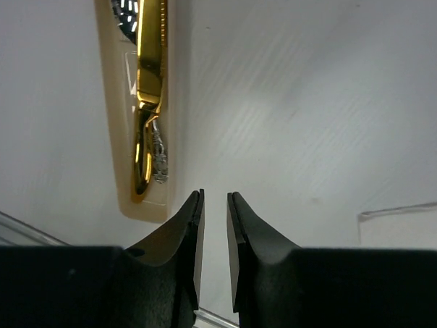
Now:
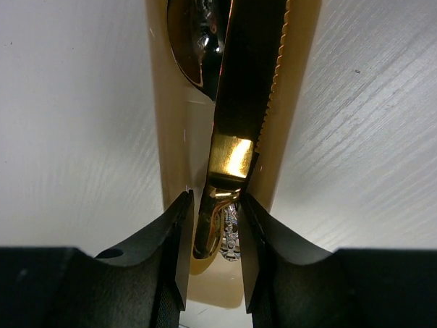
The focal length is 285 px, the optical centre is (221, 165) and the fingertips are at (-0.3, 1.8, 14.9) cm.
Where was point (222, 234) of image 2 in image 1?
[152, 156]
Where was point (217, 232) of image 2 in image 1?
[147, 148]
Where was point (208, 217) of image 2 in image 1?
[141, 133]
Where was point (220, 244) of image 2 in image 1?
[151, 168]
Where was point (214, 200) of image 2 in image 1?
[142, 112]
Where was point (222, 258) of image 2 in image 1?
[154, 182]
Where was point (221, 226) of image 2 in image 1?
[149, 142]
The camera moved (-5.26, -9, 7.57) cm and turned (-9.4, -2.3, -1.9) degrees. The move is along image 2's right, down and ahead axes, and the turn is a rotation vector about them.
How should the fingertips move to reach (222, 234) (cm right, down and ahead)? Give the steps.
In image 1: (152, 156)
Lens distortion: small
Without the rotation = (152, 156) rotated by (9.4, 2.3, 1.9) degrees = (164, 107)
Shift in y = 107 - 234 = -127 px
Pixels from centre = 107 - 165 = -58 px
Depth = (focal length * move down - pixels from centre * move ahead) / shift = (285 * (-9) - (-58) * 7.57) / (-127) = (-2565 - (-439.06)) / (-127) = -2125.94 / (-127) = 16.7 cm
Right of the camera = (x - centre x) * depth / focal length = (222 - 221) * 16.7 / 285 = 0.1 cm
Down from the camera = (y - centre y) * depth / focal length = (234 - 165) * 16.7 / 285 = 4.0 cm
Offset = (right, down, depth) - fingertips = (0.1, 4.0, 16.7) - (-0.3, 1.8, 14.9) = (0.4, 2.2, 1.8) cm
Between the fingers? no
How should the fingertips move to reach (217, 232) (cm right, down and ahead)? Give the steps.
In image 1: (147, 148)
Lens distortion: small
Without the rotation = (147, 148) rotated by (9.4, 2.3, 1.9) degrees = (159, 98)
Shift in y = 98 - 232 = -134 px
Pixels from centre = 98 - 165 = -67 px
Depth = (focal length * move down - pixels from centre * move ahead) / shift = (285 * (-9) - (-67) * 7.57) / (-134) = (-2565 - (-507.19)) / (-134) = -2057.81 / (-134) = 15.4 cm
Right of the camera = (x - centre x) * depth / focal length = (217 - 221) * 15.4 / 285 = -0.2 cm
Down from the camera = (y - centre y) * depth / focal length = (232 - 165) * 15.4 / 285 = 3.6 cm
Offset = (right, down, depth) - fingertips = (-0.2, 3.6, 15.4) - (-0.3, 1.8, 14.9) = (0.1, 1.8, 0.5) cm
Between the fingers? maybe
